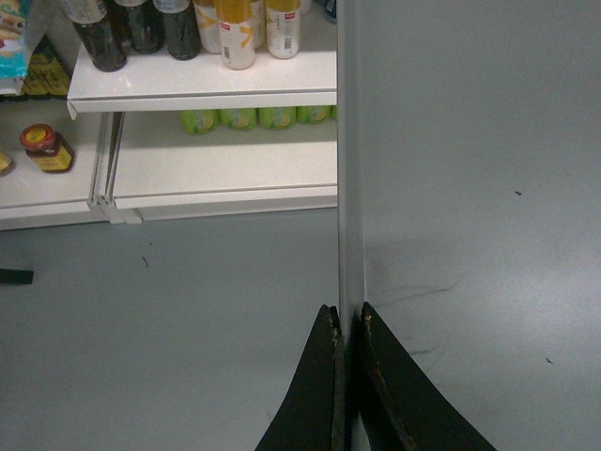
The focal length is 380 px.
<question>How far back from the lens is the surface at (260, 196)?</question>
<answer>roughly 0.926 metres</answer>
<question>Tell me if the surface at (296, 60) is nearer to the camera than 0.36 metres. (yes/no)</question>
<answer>no</answer>
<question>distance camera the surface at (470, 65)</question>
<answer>roughly 0.132 metres</answer>
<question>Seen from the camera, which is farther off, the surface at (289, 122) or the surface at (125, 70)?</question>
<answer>the surface at (289, 122)</answer>
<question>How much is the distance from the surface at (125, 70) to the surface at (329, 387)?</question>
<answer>roughly 0.824 metres</answer>
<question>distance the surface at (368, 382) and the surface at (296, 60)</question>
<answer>roughly 0.785 metres</answer>
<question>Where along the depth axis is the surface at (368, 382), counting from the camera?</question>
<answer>roughly 0.081 metres</answer>
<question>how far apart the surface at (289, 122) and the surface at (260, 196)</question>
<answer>roughly 0.211 metres</answer>
